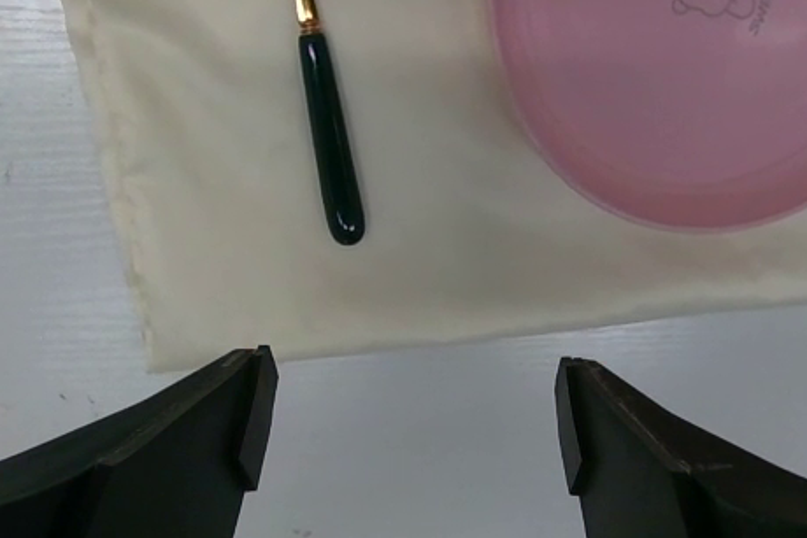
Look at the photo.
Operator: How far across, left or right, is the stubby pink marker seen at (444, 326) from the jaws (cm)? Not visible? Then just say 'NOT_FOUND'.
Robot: NOT_FOUND
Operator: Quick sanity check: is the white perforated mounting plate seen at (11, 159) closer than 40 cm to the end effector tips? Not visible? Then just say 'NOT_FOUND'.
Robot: NOT_FOUND
